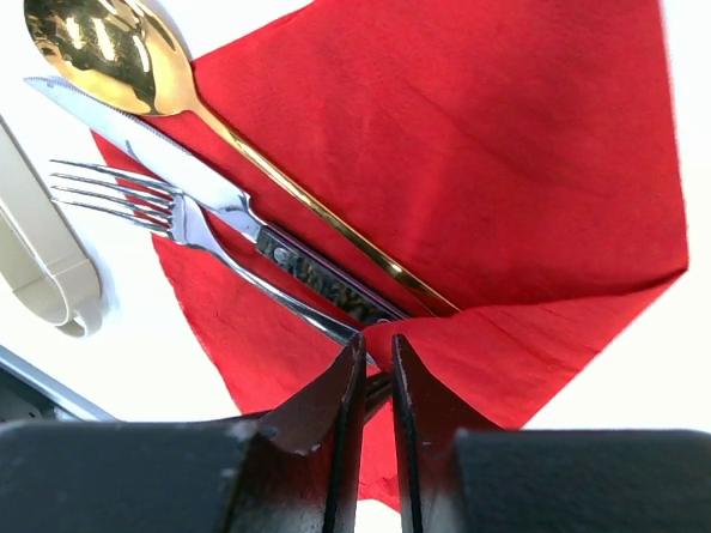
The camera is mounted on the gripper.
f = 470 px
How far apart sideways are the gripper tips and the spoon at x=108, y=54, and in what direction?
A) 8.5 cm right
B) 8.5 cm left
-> B) 8.5 cm left
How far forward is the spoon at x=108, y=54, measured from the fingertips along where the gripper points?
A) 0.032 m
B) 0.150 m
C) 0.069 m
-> C) 0.069 m
